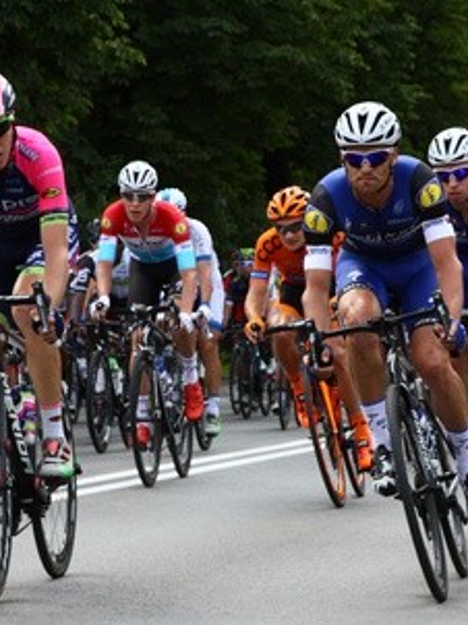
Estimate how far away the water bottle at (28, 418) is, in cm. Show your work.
Edges: (25, 396), (30, 445)
Actual span ≈ 20.3 cm
Span in pixels = sqrt((30 - 25)^2 + (445 - 396)^2) = 49 px
Focal length ≈ 2280 px
Depth = focal length * actual span / span in pixels = 2280 * 20.3 / 49 = 944.6 cm
